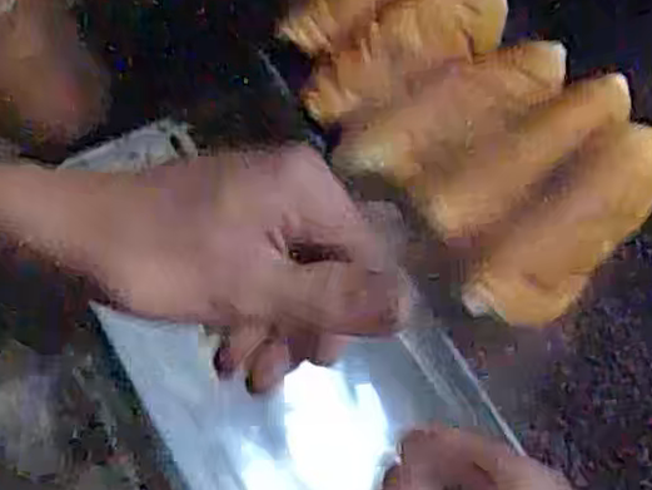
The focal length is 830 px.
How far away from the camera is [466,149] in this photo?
48.0cm

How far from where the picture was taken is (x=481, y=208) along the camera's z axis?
0.474 metres

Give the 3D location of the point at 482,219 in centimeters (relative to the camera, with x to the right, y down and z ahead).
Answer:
(9.0, -1.4, 47.2)

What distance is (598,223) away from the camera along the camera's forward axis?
472 mm

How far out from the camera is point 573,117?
483 mm

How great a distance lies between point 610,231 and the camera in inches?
18.94

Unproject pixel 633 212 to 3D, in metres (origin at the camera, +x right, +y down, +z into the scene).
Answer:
(0.179, -0.018, 0.476)

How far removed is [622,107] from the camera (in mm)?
485

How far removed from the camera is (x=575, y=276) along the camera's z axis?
48.7 cm

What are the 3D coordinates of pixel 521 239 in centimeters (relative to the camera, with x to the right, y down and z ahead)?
(11.1, -0.2, 46.8)

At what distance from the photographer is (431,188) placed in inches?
18.59

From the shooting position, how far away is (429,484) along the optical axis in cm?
23.2
